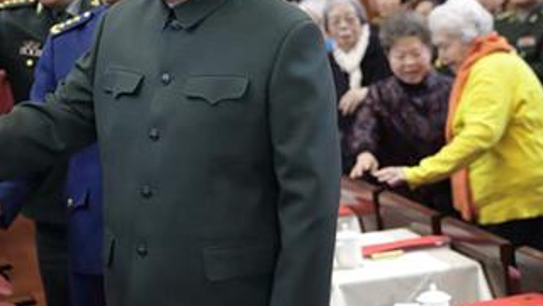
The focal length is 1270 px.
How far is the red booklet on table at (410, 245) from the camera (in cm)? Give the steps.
Edges: (361, 252), (447, 238)
Actual size ≈ 28.0 cm
Apparent size = sqrt((447 - 361)^2 + (252 - 238)^2) = 87 px
Depth = focal length * actual size / apparent size = 1270 * 28.0 / 87 = 408.7 cm
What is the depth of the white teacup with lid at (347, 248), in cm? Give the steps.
Edges: (346, 228), (346, 268)
Actual size ≈ 12.5 cm
Apparent size = 268 - 228 = 40 px
Depth = focal length * actual size / apparent size = 1270 * 12.5 / 40 = 396.9 cm
